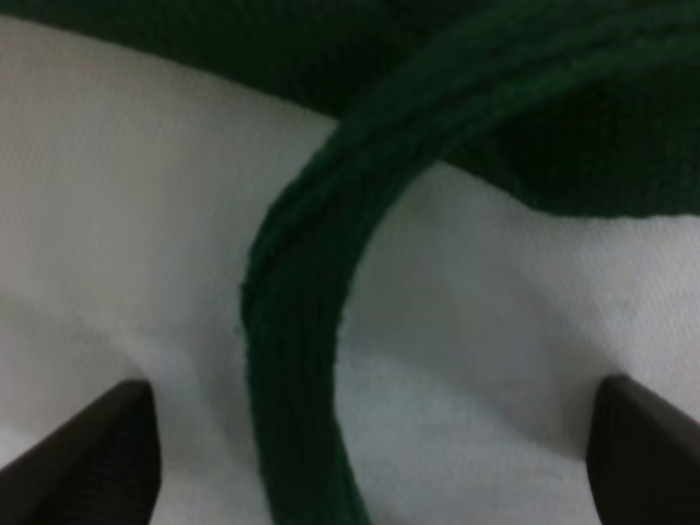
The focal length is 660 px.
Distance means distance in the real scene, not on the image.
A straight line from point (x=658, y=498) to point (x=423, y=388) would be 4.0 cm long.
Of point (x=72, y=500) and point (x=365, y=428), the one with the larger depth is point (x=365, y=428).
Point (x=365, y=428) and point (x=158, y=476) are 3.7 cm apart.
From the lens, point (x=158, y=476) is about 11.5 cm away.
